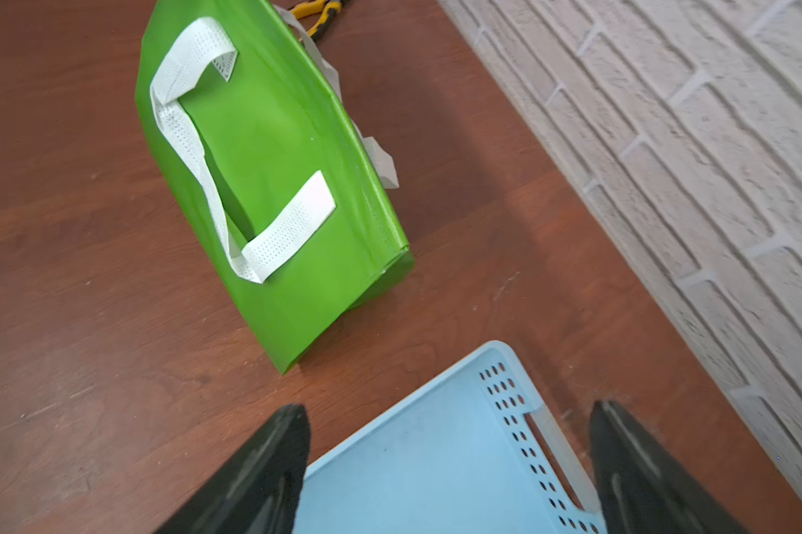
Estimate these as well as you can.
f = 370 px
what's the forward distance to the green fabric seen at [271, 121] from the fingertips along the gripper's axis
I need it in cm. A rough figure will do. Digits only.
18
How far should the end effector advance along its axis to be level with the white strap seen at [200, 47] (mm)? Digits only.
197
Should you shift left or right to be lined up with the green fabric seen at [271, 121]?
left
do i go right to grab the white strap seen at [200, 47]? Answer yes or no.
no
